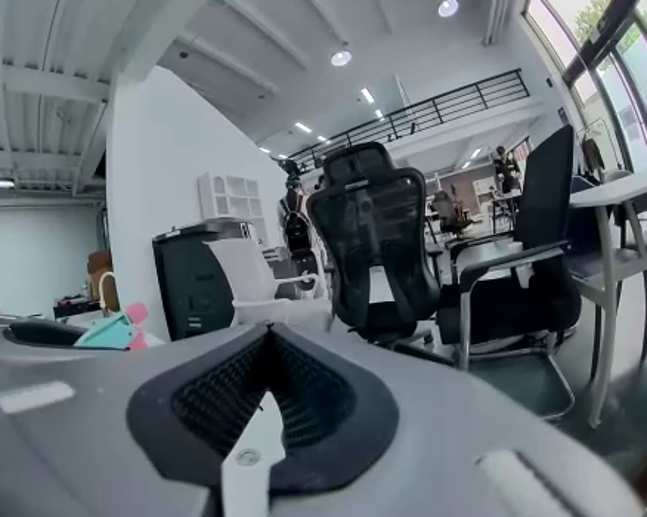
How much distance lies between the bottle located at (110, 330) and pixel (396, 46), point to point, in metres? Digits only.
6.519
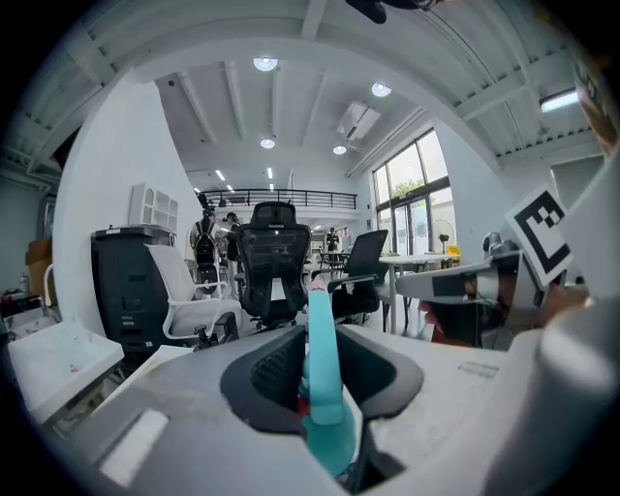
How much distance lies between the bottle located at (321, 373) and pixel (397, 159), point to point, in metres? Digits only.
5.941
